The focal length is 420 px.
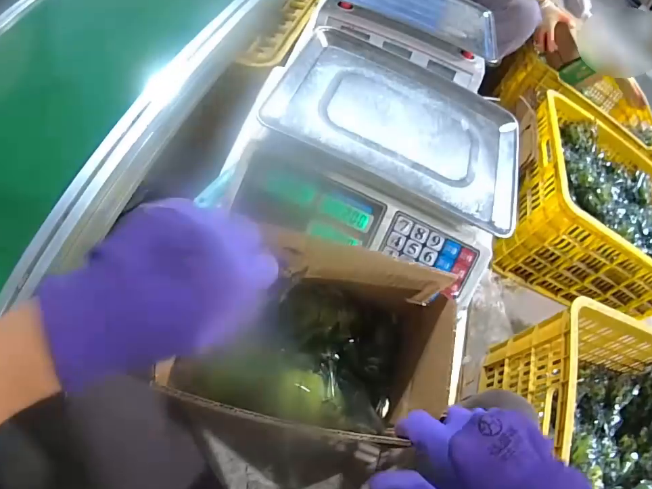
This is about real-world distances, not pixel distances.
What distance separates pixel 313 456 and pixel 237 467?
0.141 meters

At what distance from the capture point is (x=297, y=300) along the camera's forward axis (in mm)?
360

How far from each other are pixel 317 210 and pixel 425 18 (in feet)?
1.574

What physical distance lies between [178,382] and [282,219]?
0.780 feet

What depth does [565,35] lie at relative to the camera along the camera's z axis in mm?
961

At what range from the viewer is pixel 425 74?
0.567 metres

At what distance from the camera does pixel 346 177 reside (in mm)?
461

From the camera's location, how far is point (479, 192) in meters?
0.486

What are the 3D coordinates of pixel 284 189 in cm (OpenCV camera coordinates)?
(-4.7, -6.2, 46.9)

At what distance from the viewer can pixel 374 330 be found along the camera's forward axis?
38.4 centimetres

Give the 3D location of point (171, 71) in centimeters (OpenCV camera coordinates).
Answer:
(-21.9, -25.4, 53.7)

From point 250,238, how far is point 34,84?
74.1 cm

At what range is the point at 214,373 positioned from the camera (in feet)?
0.980

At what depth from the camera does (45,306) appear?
0.548 feet

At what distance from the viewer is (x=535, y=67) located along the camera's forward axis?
3.273 ft

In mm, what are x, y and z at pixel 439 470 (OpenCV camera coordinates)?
(73, 138, 223)
